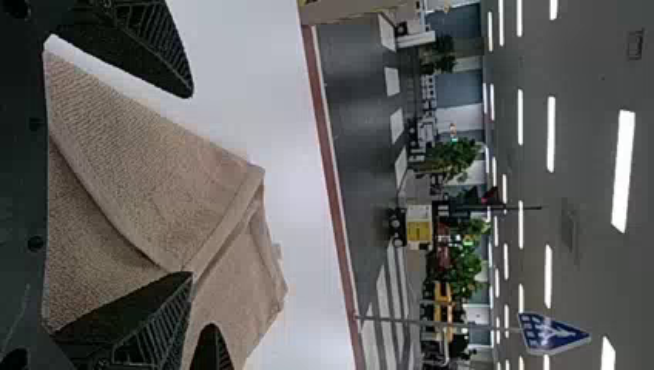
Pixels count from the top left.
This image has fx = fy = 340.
deeper object, the spot at pixel x=173, y=236 vs the spot at pixel x=304, y=253:
the spot at pixel x=304, y=253
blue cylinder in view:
no
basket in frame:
no
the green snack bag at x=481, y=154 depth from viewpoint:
no green snack bag in this image
farther from viewpoint the spot at pixel x=398, y=148 vs the towel at x=145, y=162:
the spot at pixel x=398, y=148
the spot at pixel x=580, y=193 depth (from camera):
4.50 m
